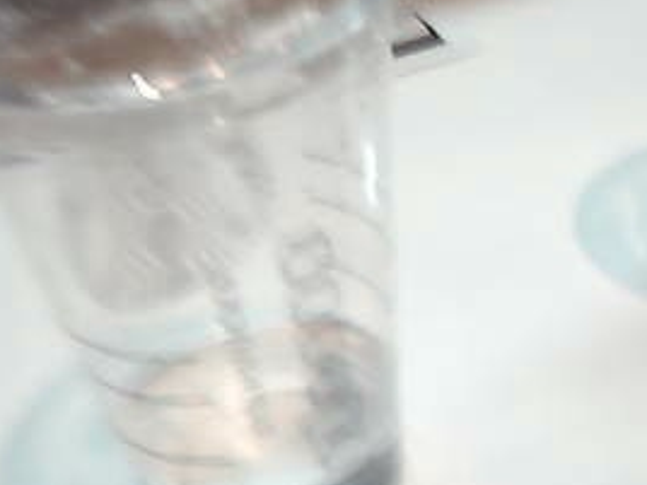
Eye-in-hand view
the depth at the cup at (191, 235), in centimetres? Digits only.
19.5
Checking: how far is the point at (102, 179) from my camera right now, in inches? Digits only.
7.4
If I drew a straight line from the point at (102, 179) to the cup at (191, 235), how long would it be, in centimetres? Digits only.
1.9
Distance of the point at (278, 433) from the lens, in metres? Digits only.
0.230
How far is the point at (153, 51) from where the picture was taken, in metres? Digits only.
0.203
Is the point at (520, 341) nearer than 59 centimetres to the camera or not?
Yes.
